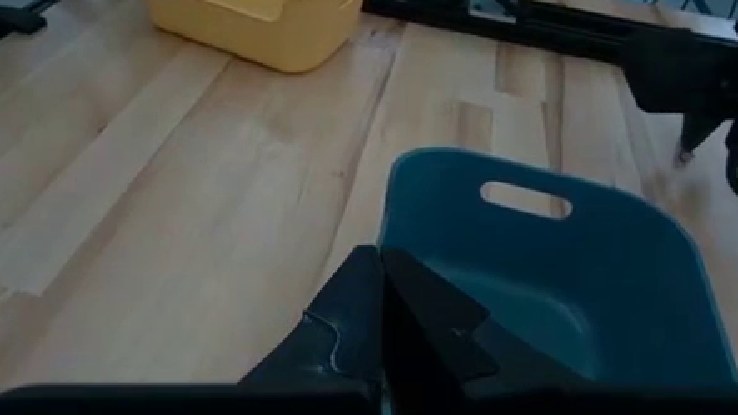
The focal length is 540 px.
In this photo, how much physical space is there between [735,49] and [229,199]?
13.57 inches

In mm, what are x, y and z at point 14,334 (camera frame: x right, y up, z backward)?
(-177, -63, -256)

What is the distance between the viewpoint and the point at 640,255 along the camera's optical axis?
280 mm

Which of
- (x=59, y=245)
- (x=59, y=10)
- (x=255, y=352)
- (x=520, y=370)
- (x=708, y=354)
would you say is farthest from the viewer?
(x=59, y=10)

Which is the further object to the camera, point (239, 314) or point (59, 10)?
point (59, 10)

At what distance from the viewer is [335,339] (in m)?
0.069

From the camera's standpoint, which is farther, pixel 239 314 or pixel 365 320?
pixel 239 314

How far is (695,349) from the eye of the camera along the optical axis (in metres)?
0.234

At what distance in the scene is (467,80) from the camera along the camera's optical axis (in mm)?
490

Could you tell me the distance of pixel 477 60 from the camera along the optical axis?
1.708 ft

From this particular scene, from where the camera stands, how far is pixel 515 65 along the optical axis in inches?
20.58

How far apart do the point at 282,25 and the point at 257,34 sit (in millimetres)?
26

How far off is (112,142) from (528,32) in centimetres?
41.0

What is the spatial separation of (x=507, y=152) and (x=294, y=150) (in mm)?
164

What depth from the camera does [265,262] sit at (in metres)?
0.313

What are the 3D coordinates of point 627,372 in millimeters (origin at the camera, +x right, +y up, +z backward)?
(124, -79, -276)

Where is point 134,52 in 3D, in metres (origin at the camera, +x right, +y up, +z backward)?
(-0.205, 0.135, -0.447)

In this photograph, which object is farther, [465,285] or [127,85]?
[127,85]

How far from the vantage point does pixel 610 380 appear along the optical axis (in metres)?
0.285

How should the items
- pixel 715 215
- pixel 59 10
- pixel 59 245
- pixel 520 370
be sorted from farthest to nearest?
pixel 59 10, pixel 715 215, pixel 59 245, pixel 520 370

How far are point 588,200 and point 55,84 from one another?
0.388 m

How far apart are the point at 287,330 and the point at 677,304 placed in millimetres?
183

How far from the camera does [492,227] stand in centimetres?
30.6
